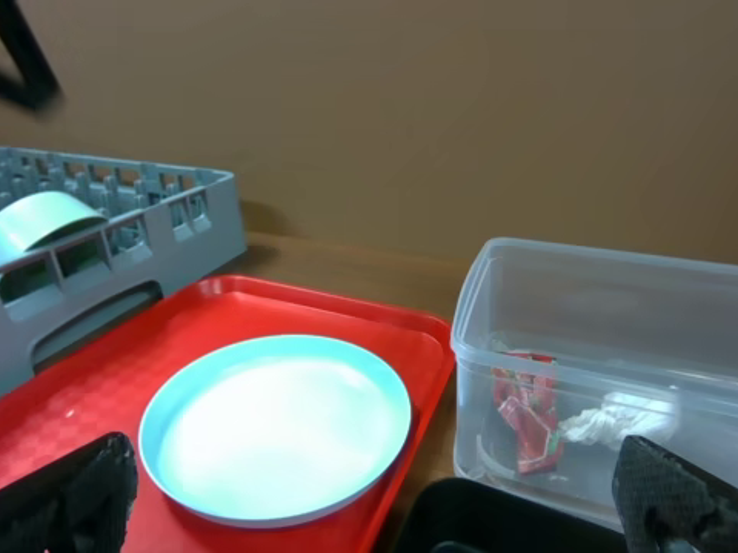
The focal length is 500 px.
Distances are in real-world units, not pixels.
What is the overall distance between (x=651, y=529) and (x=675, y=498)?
11 millimetres

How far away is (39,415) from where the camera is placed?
37.3 cm

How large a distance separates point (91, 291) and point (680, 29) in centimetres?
59.4

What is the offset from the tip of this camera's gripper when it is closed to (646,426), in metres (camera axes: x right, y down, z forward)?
(0.143, 0.043, 0.161)

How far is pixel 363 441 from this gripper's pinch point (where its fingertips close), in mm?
264

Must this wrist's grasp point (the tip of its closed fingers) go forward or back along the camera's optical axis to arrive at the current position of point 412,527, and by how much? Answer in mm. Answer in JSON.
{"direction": "forward", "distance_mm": 161}

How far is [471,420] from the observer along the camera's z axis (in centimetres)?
30.4

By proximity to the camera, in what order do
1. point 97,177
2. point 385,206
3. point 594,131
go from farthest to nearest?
point 97,177
point 385,206
point 594,131

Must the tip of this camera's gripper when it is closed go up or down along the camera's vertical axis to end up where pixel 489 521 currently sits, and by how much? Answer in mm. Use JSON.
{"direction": "down", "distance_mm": 97}

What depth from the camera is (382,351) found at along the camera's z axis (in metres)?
0.450

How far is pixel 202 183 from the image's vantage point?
2.142 ft

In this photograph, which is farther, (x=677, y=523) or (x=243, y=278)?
(x=243, y=278)

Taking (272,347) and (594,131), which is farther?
(594,131)

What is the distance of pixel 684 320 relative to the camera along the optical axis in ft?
1.280

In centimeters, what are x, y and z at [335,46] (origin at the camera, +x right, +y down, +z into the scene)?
(-3.8, -26.7, 57.7)

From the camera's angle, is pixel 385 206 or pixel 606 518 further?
pixel 385 206

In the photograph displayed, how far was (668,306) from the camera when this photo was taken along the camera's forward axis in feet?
1.277

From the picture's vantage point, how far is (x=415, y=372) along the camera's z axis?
0.422 metres

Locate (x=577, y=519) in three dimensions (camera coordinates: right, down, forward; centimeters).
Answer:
(10.4, 12.1, 24.5)

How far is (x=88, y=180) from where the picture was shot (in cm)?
72.6

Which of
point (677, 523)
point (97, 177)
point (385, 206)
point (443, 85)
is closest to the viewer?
point (677, 523)

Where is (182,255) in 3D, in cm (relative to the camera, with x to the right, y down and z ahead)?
(-20.7, -2.3, 55.6)

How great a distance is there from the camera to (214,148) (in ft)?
2.283

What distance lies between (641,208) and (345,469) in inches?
16.63

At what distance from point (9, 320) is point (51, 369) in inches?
1.93

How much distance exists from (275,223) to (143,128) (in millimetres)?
242

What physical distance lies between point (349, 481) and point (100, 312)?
0.977ft
